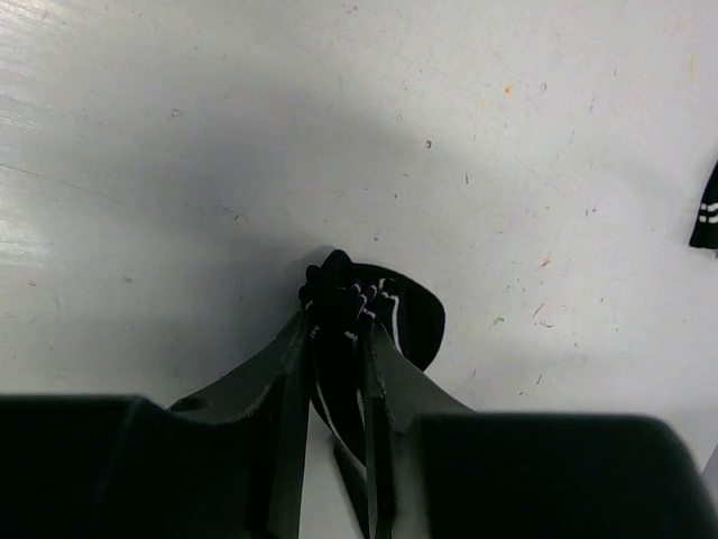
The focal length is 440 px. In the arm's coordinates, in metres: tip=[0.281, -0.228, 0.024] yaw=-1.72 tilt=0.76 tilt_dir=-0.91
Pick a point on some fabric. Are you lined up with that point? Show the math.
Fabric: pixel (344, 297)
Where the gripper would land, going straight down: (339, 324)
Gap right in the picture: about 0.004 m
Gap up in the picture: about 0.008 m
Picture right, in the arm's axes = (cos(yaw), sin(yaw)) = (cos(-1.72), sin(-1.72)) = (-0.149, -0.989)
Picture up, in the arm's axes = (-sin(yaw), cos(yaw)) = (0.989, -0.149)
Move = gap right * picture right + gap up * picture up = 0.004 * (-0.149, -0.989) + 0.008 * (0.989, -0.149) = (0.007, -0.005) m
Goal = tip + move = (0.281, -0.228) + (0.007, -0.005) = (0.288, -0.233) m
Distance to move = sqrt(0.007^2 + (-0.005)^2) = 0.009 m
Lined up (within 0.02 m)? 0.009 < 0.02, so yes
